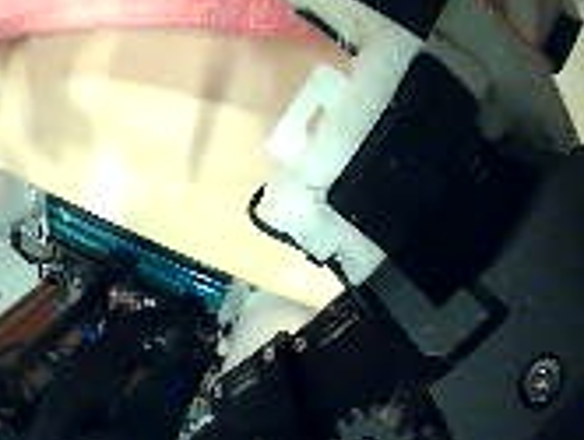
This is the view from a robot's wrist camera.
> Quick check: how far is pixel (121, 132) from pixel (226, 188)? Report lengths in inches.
4.5 inches.
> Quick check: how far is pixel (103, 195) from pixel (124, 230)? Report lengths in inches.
3.5 inches.
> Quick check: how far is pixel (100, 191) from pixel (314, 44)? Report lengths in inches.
9.8 inches.
